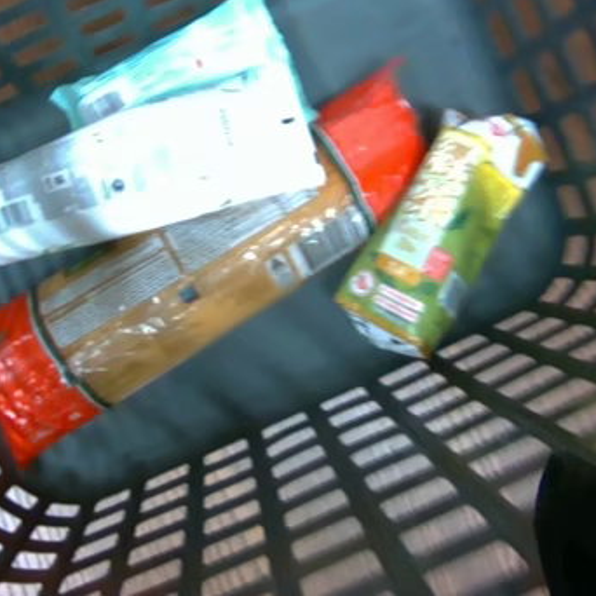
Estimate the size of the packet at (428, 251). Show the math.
Real size ≈ 13.5 cm
Endpoints: (375, 342), (508, 115)
Size in the image = √((508 − 375)² + (342 − 115)²) = 263 px
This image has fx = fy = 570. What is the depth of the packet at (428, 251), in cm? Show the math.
Distance = focal length × real size ÷ size in the image = 570 × 13.5 ÷ 263 = 29.3 cm
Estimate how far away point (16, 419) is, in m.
0.310
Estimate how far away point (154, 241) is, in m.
0.302
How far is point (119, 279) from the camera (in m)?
0.303
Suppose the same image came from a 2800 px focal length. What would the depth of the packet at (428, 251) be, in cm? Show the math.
Distance = focal length × real size ÷ size in the image = 2800 × 13.5 ÷ 263 = 143.7 cm
